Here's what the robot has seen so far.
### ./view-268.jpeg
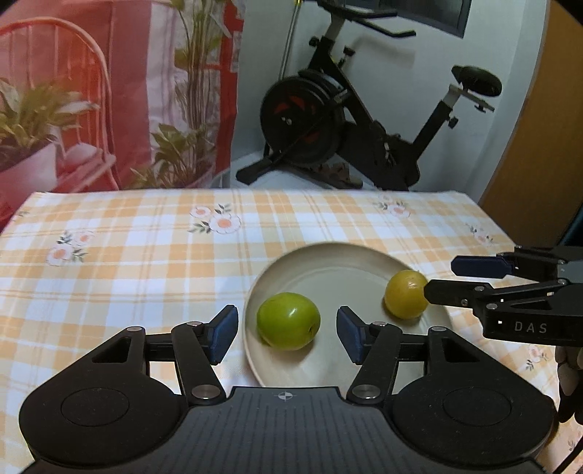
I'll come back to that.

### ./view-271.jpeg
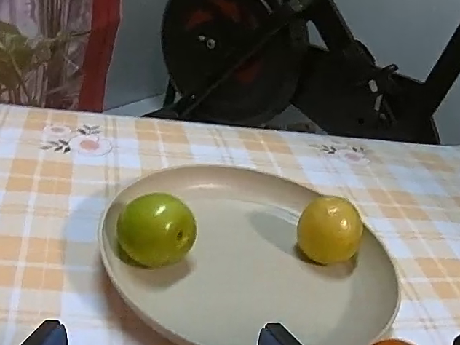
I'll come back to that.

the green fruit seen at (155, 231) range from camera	31.9 cm
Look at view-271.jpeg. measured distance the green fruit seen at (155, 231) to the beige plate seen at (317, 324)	11.5 cm
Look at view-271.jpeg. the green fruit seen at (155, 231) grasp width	5.0 cm
